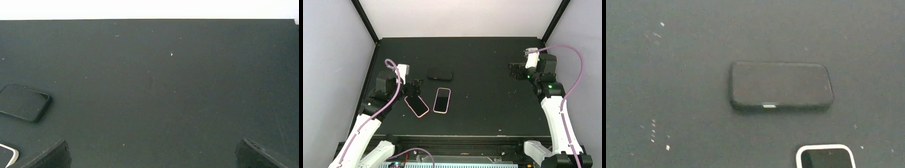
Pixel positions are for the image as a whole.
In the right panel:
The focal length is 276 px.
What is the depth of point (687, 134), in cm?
34.5
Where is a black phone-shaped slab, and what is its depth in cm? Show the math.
Pixel: (781, 85)
Edges: (728, 86), (831, 86)
Size in the image = 831 - 728 = 103 px
True size: about 15.1 cm
Depth = focal length * true size / size in the image = 276 * 15.1 / 103 = 40.5 cm
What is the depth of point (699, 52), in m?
0.411
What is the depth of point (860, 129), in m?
0.401
